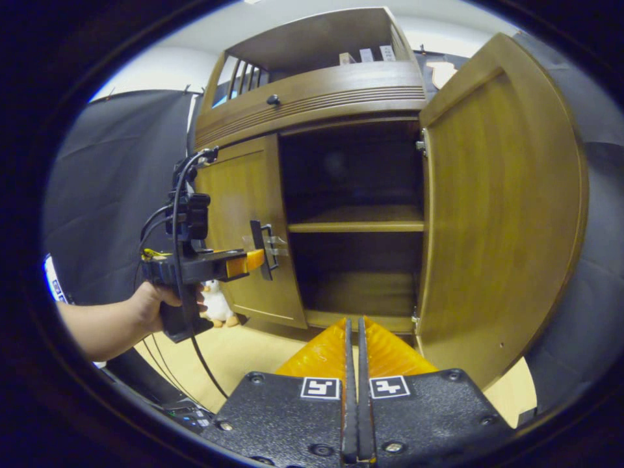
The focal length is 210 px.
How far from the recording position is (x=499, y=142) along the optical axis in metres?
0.074

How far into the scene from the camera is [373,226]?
0.306m

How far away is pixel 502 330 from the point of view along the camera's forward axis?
7.5 cm

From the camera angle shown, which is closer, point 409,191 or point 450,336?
point 450,336

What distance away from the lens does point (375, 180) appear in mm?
539

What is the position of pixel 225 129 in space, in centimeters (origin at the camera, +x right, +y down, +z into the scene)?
(-19.9, -25.1, 37.0)

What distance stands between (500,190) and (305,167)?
1.838ft

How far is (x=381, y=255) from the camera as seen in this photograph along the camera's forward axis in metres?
0.645

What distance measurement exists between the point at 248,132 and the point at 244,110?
0.238 ft

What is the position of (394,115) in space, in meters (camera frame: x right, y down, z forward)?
(0.114, -0.206, 0.248)

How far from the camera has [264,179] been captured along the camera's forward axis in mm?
364

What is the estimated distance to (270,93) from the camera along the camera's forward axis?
31.2 centimetres

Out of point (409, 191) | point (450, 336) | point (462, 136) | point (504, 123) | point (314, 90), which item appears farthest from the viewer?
point (409, 191)

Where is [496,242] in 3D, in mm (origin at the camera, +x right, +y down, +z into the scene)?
(119, 6, 96)

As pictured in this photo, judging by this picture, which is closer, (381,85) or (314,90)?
(381,85)

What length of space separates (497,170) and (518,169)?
2.4cm

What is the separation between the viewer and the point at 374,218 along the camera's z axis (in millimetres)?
350

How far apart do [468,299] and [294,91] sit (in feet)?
1.409

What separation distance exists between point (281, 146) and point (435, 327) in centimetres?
41.5

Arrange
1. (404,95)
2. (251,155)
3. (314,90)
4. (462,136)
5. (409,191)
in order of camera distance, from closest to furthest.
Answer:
(462,136) < (404,95) < (314,90) < (251,155) < (409,191)

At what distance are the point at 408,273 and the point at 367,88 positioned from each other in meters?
0.600

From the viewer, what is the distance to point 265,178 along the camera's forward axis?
36.3 cm

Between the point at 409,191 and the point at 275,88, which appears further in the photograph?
the point at 409,191
